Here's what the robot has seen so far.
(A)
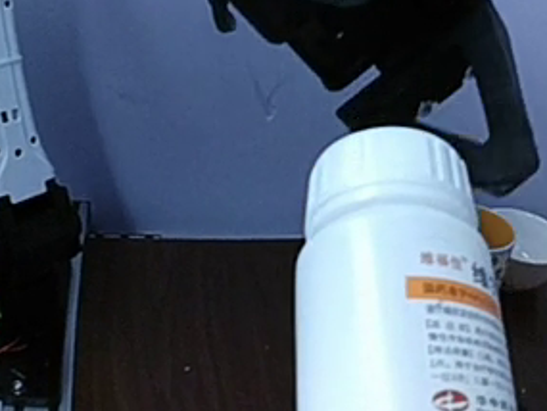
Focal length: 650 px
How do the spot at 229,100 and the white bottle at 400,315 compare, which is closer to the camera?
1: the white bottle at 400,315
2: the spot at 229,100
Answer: 1
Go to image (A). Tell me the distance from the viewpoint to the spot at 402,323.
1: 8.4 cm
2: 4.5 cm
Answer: 1
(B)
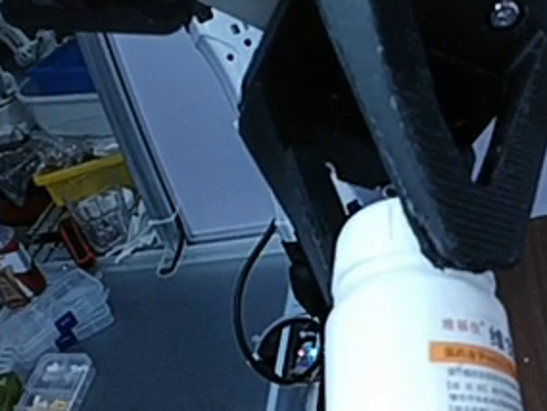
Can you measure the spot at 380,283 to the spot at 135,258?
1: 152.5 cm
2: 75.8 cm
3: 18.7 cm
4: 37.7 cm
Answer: 2
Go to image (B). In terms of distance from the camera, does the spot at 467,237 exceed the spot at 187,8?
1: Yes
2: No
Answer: 2
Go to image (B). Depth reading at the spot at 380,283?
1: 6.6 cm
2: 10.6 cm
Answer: 2
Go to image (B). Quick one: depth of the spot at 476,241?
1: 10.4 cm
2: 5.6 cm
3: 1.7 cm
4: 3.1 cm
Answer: 1
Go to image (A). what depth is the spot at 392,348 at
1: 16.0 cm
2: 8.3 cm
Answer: 2
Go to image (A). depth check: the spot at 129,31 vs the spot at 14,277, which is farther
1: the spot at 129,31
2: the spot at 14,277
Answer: 1
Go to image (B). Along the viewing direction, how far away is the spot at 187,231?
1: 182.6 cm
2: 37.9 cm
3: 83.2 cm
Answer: 3
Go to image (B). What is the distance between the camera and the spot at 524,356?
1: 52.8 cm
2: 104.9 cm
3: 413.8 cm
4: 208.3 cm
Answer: 1
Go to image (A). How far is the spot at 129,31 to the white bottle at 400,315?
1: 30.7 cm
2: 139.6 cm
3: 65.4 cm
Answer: 3
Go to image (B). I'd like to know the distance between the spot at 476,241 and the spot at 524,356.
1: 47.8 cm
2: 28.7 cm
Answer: 1
